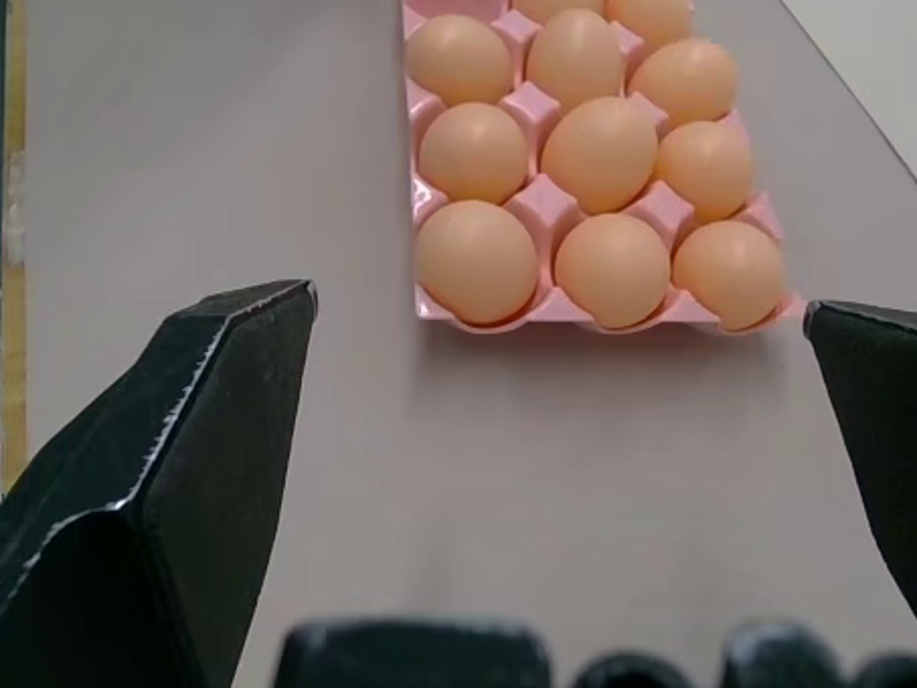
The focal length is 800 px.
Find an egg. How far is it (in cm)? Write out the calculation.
Position in the image: (476, 255)
Opposite edges: (432, 215), (523, 307)
Size in pixels = sqrt((523 - 432)^2 + (307 - 215)^2) = 129 px
Real size: about 4.2 cm
Depth = focal length * real size / size in pixels = 800 * 4.2 / 129 = 26.0 cm
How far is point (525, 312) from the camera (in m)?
0.263
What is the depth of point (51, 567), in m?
0.053
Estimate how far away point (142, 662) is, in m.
0.061
